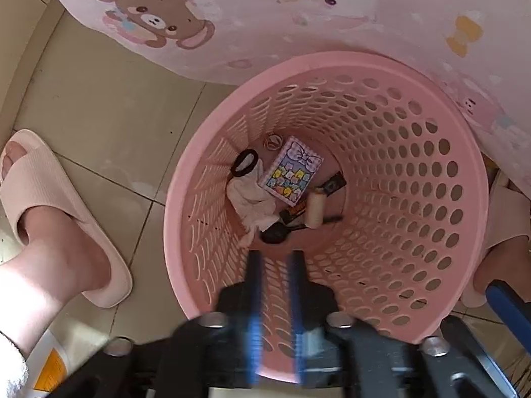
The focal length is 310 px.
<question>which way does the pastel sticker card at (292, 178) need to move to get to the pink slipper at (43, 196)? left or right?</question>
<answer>Left.</answer>
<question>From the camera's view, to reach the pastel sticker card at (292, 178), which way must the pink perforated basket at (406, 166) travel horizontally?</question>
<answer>Left.</answer>
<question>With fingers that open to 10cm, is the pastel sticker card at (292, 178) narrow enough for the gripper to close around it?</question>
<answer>Yes.</answer>
